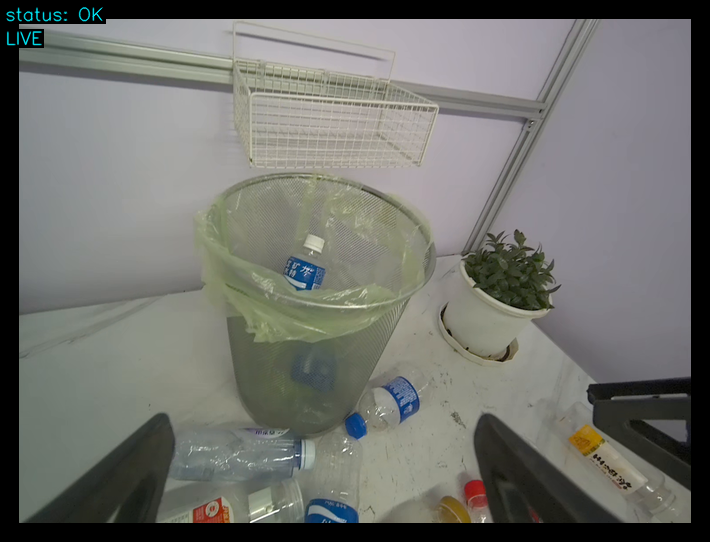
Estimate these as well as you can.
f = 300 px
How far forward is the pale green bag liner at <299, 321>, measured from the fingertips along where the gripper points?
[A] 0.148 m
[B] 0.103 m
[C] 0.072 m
A
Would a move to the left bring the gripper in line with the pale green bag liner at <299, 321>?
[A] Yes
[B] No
A
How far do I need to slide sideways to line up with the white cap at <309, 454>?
left by 0.019 m
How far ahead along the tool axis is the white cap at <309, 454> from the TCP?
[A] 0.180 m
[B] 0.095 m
A
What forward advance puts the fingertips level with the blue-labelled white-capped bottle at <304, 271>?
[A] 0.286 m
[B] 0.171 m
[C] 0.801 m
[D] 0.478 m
A
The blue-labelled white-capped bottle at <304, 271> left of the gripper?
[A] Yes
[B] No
A
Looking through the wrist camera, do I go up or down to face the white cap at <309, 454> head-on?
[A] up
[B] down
B
